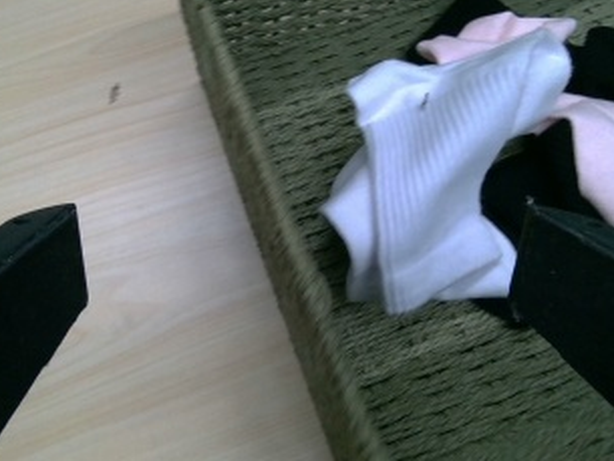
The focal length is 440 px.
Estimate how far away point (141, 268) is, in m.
0.248
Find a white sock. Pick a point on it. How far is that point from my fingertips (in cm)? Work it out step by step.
Where the fingertips would meet: at (306, 227), depth ≈ 11.2 cm
White sock: at (441, 113), depth ≈ 19.5 cm
Forward = object depth - fingertip depth = 19.5 - 11.2 = 8.3 cm
Right of the fingertips ≈ 6.8 cm
Down from the fingertips ≈ -4.9 cm
Distance = sqrt(forward^2 + right^2 + down^2) = sqrt(8.3^2 + 6.8^2 + (-4.9)^2) = 11.8 cm
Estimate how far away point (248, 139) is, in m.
0.140
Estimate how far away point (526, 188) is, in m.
0.234
